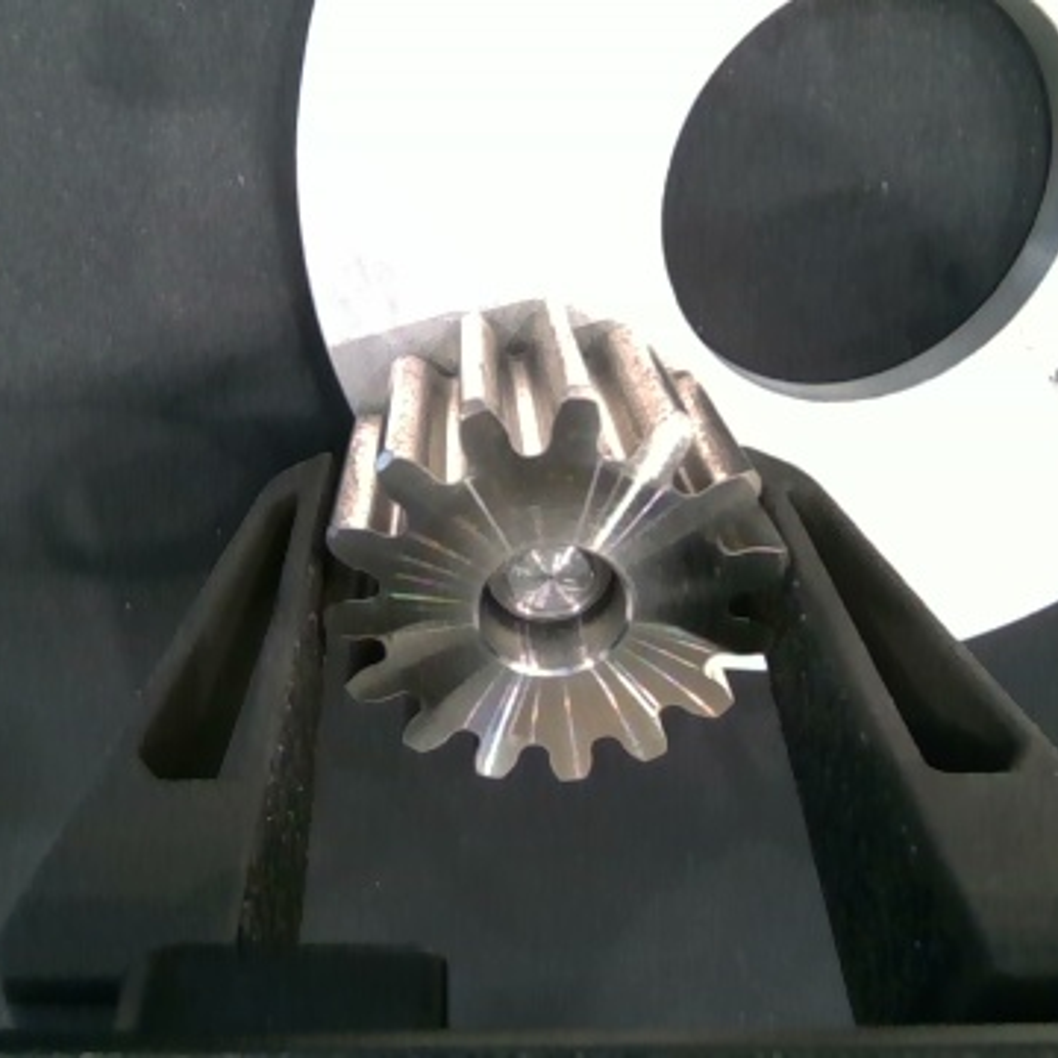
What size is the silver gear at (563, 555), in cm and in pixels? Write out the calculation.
Real span ≈ 4.8 cm
Edges: (344, 469), (746, 627)
Span in pixels = √((746 - 344)² + (627 - 469)²) = 432 px
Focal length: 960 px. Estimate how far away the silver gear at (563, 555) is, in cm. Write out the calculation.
Depth = focal length × real span / span in pixels = 960 × 4.8 / 432 = 10.7 cm
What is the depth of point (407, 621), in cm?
10.6
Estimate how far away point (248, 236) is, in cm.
11.8
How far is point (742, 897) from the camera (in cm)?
17.7
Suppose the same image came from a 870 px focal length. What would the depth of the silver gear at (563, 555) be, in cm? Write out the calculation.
Depth = focal length × real span / span in pixels = 870 × 4.8 / 432 = 9.7 cm
